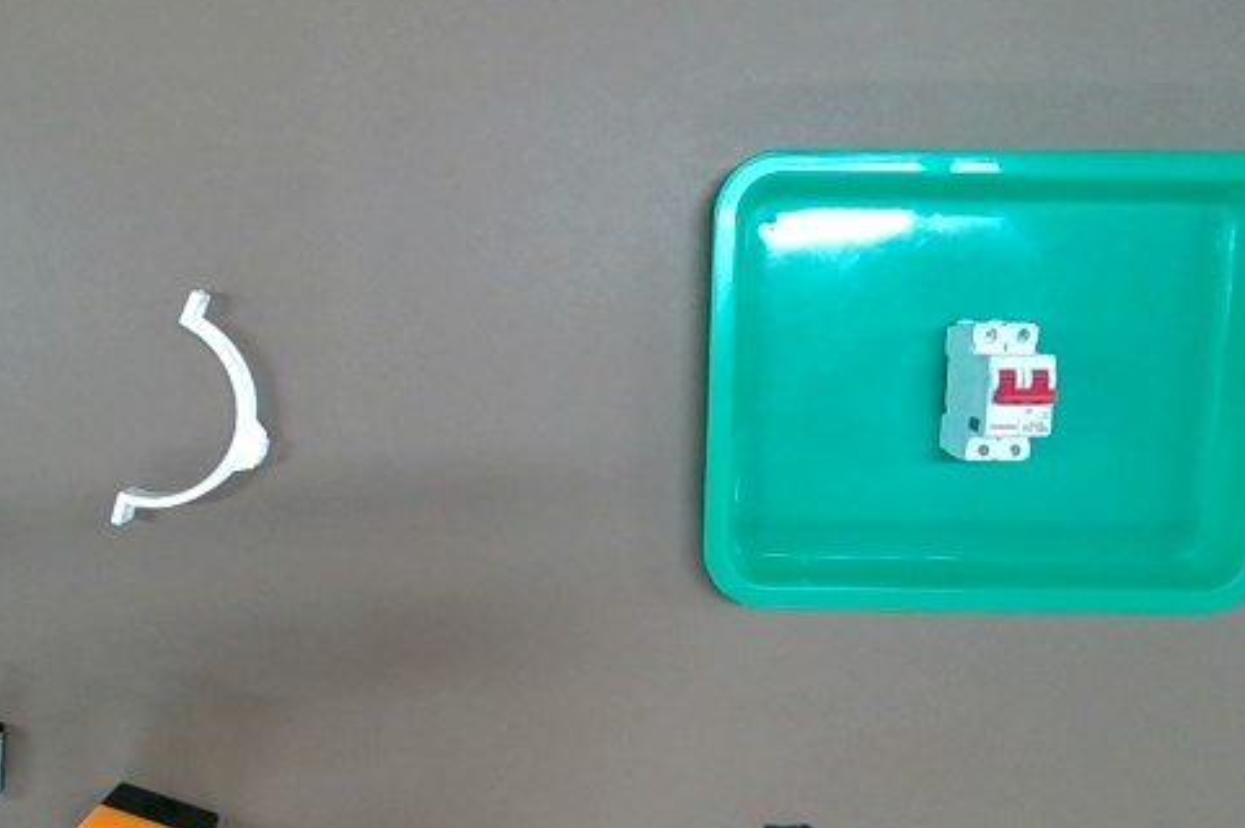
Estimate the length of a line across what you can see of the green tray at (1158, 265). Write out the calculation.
Physical span ≈ 26.4 cm
Edges: (1004, 610), (1011, 154)
Span in the image = √((1011 - 1004)² + (610 - 154)²) = 456 px
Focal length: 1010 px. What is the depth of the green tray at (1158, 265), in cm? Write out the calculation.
Distance = focal length · physical span / span in the image = 1010 · 26.4 / 456 = 58.5 cm
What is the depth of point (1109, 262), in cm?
58.8
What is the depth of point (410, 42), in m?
0.583
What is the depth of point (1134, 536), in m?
0.615
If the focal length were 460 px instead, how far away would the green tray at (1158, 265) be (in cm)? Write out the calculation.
Distance = focal length · physical span / span in the image = 460 · 26.4 / 456 = 26.6 cm
